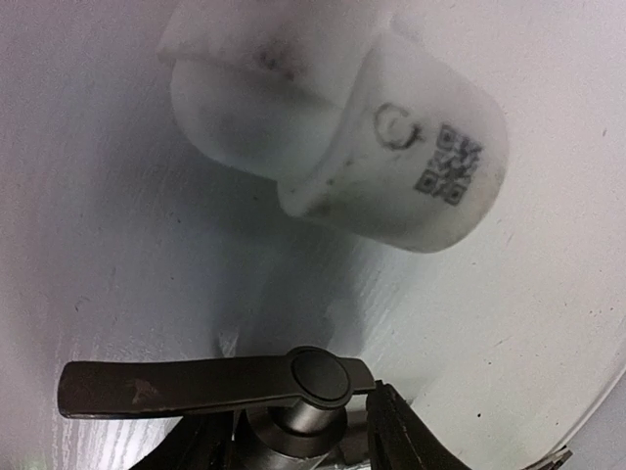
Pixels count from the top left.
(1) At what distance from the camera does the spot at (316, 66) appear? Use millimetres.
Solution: 69
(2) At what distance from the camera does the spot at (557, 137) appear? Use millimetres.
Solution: 103
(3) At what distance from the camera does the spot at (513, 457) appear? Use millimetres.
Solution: 291
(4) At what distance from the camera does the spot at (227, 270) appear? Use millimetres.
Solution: 82
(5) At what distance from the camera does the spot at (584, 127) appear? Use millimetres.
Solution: 107
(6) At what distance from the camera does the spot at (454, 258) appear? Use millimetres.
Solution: 106
